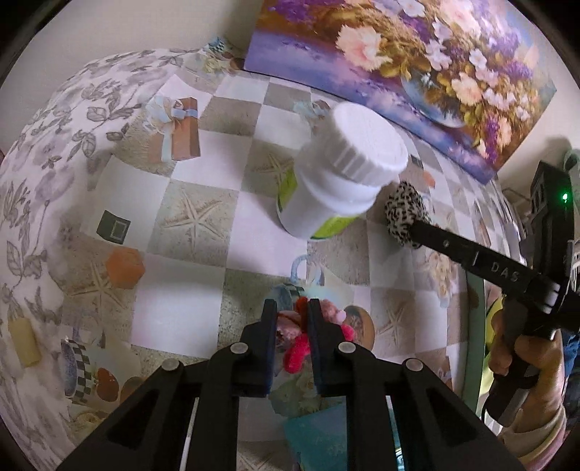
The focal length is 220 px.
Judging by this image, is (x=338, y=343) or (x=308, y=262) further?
(x=308, y=262)

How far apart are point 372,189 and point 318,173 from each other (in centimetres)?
3.1

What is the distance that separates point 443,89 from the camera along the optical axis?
232mm

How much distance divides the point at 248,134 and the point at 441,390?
0.243 meters

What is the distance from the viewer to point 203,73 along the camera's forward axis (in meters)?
0.210

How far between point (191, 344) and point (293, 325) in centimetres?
7.5

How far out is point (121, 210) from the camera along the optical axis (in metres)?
0.135

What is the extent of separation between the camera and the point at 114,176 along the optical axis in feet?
0.428

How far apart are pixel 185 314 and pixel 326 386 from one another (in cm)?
11.4

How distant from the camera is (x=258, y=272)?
0.166m

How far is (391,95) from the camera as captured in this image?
26.7cm

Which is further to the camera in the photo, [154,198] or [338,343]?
[154,198]

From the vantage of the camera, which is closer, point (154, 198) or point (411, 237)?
point (154, 198)

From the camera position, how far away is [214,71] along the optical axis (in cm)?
22.3

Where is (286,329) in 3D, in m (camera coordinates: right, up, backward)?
(-0.001, -0.045, -0.119)

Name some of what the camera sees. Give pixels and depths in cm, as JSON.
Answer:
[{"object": "red-pink plush", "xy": [300, 349], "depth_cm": 11.3}]

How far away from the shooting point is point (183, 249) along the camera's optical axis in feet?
0.498

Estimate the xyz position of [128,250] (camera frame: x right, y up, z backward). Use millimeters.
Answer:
(-119, -1, -133)
